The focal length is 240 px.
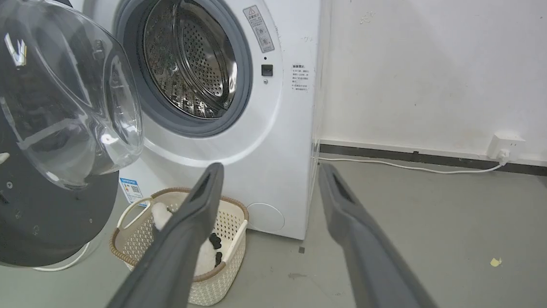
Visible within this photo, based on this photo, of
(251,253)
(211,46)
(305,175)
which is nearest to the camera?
(305,175)

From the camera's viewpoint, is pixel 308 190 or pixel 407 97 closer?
pixel 308 190

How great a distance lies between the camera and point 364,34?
33.32 inches

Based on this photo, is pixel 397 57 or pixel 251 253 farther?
pixel 397 57

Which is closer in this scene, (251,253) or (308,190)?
(308,190)

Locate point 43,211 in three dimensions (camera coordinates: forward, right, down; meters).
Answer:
(0.265, -0.275, 0.068)

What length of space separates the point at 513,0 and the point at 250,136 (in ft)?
2.934

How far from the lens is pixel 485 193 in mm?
856

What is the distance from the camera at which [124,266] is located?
0.626 m

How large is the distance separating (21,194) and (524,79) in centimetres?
128.4

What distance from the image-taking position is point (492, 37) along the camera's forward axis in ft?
2.490

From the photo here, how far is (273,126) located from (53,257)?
40.6cm

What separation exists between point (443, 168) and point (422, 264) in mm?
518

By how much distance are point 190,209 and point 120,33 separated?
60.2 centimetres

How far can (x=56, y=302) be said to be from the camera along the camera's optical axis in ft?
1.766

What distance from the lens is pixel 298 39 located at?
1.340ft

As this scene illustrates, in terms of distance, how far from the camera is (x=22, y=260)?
0.817ft

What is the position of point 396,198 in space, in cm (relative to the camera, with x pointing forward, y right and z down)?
(85.3, 43.5, 15.8)

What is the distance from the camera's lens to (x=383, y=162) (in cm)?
104.0

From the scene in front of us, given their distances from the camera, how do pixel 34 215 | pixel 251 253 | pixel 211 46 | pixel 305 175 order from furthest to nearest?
pixel 211 46 > pixel 251 253 > pixel 305 175 > pixel 34 215

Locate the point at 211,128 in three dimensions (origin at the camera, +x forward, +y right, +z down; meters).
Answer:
(0.573, -0.149, -0.061)

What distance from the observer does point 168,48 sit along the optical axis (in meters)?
0.682

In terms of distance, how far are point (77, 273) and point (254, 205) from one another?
516mm
